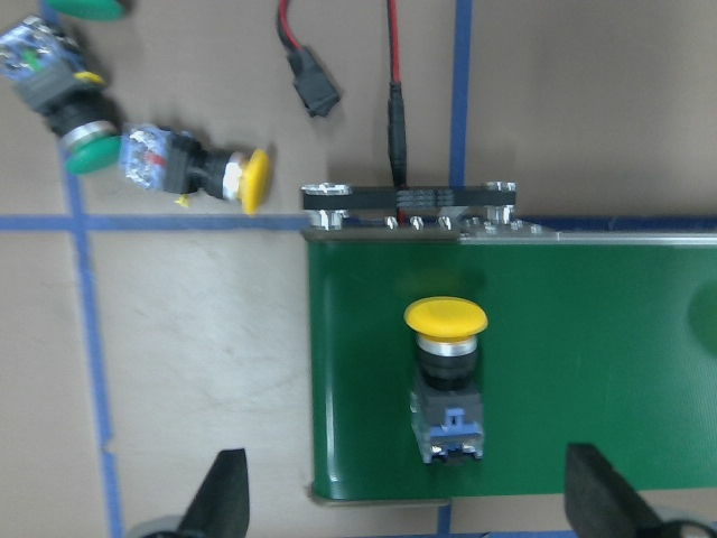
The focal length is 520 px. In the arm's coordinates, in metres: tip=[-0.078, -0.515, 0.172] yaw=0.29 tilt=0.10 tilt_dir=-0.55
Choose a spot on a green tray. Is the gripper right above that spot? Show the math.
Green tray: pixel (598, 342)
Where the gripper would land: (371, 338)
Offset right in the image: about 0.126 m
Offset up in the image: about -0.008 m
Image right, in the arm's axes = (cos(yaw), sin(yaw)) = (cos(0.29), sin(0.29)) = (0.958, 0.286)
Image up, in the arm's axes = (-sin(yaw), cos(yaw)) = (-0.286, 0.958)
Move = offset right * image right + offset up * image up = 0.126 * (0.958, 0.286) + (-0.008) * (-0.286, 0.958) = (0.123, 0.028) m
Target = tip + move = (-0.078, -0.515) + (0.123, 0.028) = (0.045, -0.487) m
Length of the move = sqrt(0.123^2 + 0.028^2) = 0.126 m
Lined up (within 0.02 m)? 0.126 >= 0.02, so no
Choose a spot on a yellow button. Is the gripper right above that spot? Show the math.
Yellow button: pixel (441, 318)
Where the gripper would land: (371, 338)
Offset right in the image: about 0.034 m
Offset up in the image: about 0.014 m
Image right, in the arm's axes = (cos(yaw), sin(yaw)) = (cos(0.29), sin(0.29)) = (0.958, 0.286)
Image up, in the arm's axes = (-sin(yaw), cos(yaw)) = (-0.286, 0.958)
Move = offset right * image right + offset up * image up = 0.034 * (0.958, 0.286) + 0.014 * (-0.286, 0.958) = (0.029, 0.023) m
Target = tip + move = (-0.078, -0.515) + (0.029, 0.023) = (-0.049, -0.492) m
Length of the move = sqrt(0.029^2 + 0.023^2) = 0.037 m
Lined up (within 0.02 m)? 0.037 >= 0.02, so no
